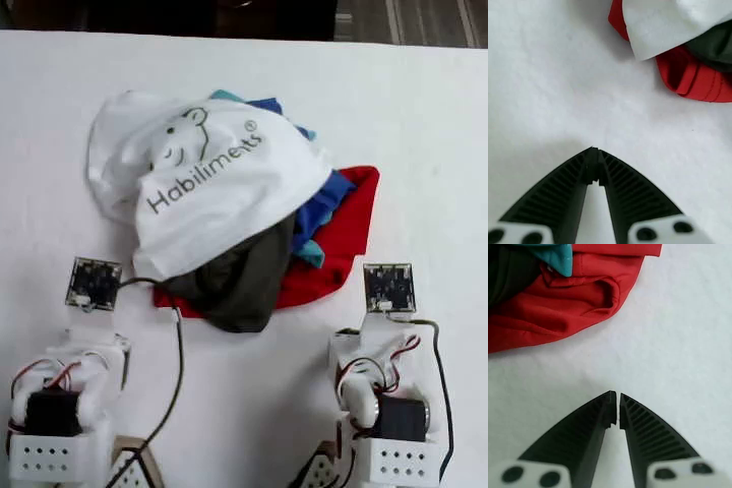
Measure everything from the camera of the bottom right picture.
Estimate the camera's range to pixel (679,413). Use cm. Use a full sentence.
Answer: The distance between the lens and pixel (679,413) is 15.4cm.
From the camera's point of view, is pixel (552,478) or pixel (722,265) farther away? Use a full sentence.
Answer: Between pixel (722,265) and pixel (552,478), the object deeper in the scene is pixel (722,265).
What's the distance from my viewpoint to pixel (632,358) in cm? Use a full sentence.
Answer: From the viewpoint of this photo, pixel (632,358) is 16.1cm away.
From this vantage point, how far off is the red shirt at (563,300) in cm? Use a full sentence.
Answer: The distance between the camera and the red shirt at (563,300) comes out to 15.4cm.
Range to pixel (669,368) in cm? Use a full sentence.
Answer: From the viewpoint of this photo, pixel (669,368) is 15.9cm away.
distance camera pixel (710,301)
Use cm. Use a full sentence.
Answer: From where the picture was taken, pixel (710,301) is about 16.3cm away.
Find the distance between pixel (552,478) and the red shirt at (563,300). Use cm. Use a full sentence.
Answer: The estimated distance from the red shirt at (563,300) to pixel (552,478) is 11.2cm.
